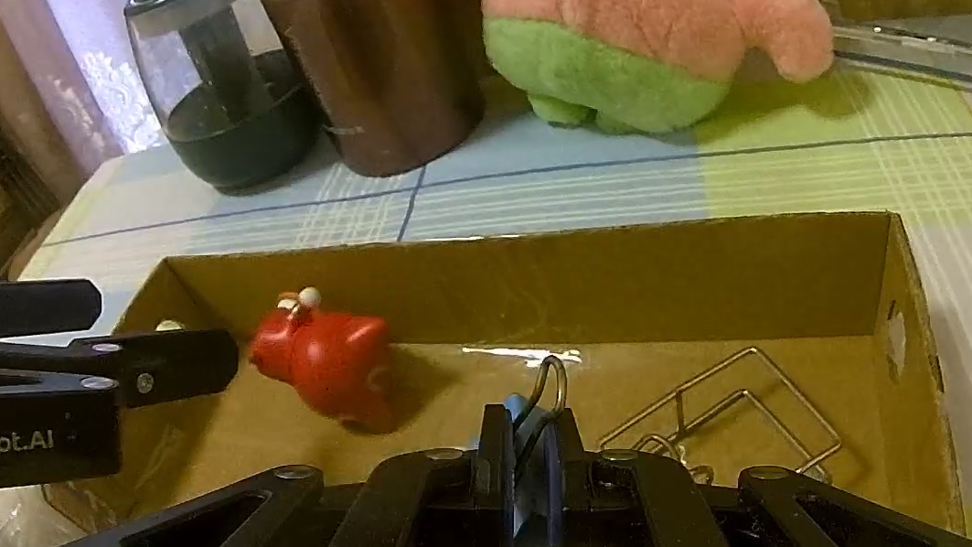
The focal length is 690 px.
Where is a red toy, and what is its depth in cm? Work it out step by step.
Position in the image: (326, 355)
Endpoints: (311, 408), (352, 315)
Apparent size = √((352 − 311)² + (408 − 315)²) = 102 px
Actual size ≈ 4.2 cm
Depth = focal length × actual size / apparent size = 690 × 4.2 / 102 = 28.4 cm
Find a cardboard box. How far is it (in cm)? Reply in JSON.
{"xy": [636, 305], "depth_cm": 26.5}
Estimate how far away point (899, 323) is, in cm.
20.4
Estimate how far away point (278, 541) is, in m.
0.070
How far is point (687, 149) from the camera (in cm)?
37.0
